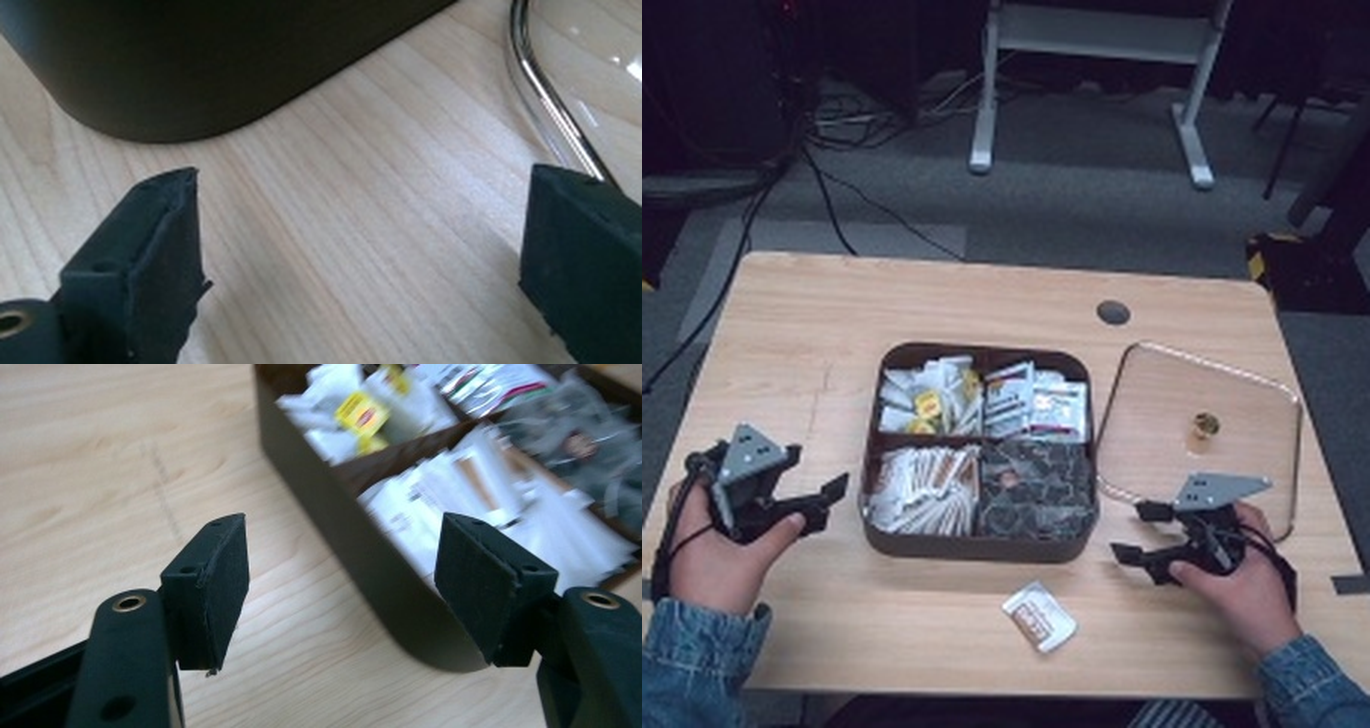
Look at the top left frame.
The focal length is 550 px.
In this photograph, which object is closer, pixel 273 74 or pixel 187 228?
pixel 187 228

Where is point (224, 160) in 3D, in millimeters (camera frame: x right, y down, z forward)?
(-23, -5, 127)

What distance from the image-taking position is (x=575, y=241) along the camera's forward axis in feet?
0.249

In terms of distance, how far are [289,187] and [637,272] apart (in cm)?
7.3

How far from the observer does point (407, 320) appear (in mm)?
104

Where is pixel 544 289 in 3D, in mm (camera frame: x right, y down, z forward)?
(34, 16, 85)

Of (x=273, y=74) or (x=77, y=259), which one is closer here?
(x=77, y=259)

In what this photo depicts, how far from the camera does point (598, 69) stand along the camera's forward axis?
128 millimetres

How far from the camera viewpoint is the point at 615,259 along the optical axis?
0.221ft

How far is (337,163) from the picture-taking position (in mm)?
123

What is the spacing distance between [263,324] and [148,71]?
0.179 feet

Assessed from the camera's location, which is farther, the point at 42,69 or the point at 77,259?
the point at 42,69

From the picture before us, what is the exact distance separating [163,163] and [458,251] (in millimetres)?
70

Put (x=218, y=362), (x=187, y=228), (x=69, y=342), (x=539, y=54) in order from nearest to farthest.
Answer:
(x=69, y=342)
(x=187, y=228)
(x=218, y=362)
(x=539, y=54)

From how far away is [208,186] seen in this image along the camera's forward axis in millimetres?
124

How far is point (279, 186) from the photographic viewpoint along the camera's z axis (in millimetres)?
122

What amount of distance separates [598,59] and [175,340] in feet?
0.369

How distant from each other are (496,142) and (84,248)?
8.9 centimetres

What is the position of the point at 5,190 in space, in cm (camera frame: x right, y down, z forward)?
(-7.5, 0.2, 13.0)

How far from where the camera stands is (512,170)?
118 millimetres

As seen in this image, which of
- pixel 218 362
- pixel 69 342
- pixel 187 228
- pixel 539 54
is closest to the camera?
pixel 69 342

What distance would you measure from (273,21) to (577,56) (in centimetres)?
7.3

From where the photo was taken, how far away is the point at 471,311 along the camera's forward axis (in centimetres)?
10.4
